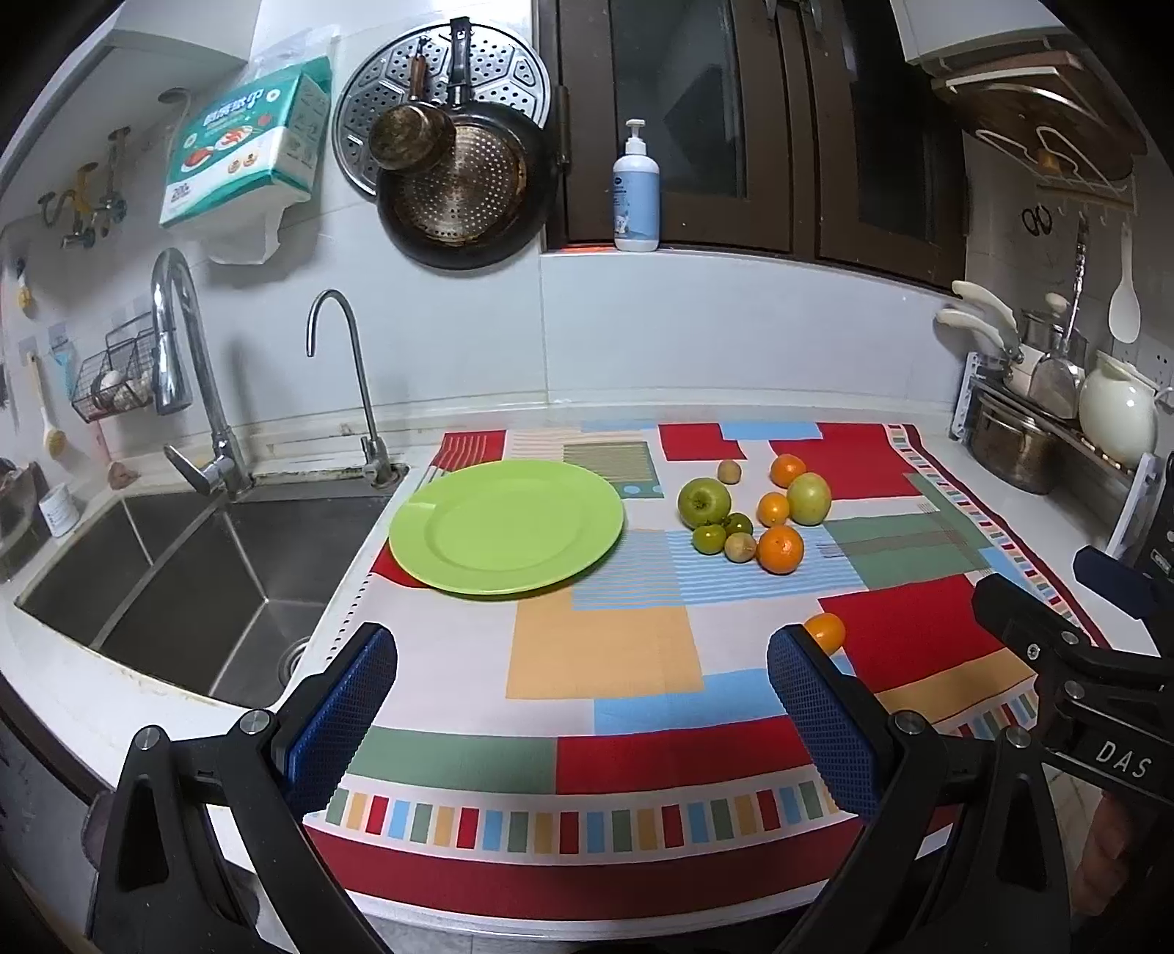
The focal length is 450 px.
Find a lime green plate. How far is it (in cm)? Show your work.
Position in the image: (495, 528)
Opposite edges: (389, 542), (623, 511)
Size in the image = √((623 - 389)² + (542 - 511)²) = 236 px
Physical size ≈ 21.9 cm
Distance from the camera = focal length · physical size / size in the image = 450 · 21.9 / 236 = 41.8 cm
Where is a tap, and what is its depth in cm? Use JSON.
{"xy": [226, 472], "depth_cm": 51.8}
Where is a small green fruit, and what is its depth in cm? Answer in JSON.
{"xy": [706, 538], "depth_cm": 38.0}
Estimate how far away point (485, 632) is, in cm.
31.4
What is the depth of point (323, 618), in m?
0.32
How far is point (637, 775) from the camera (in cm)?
21.8
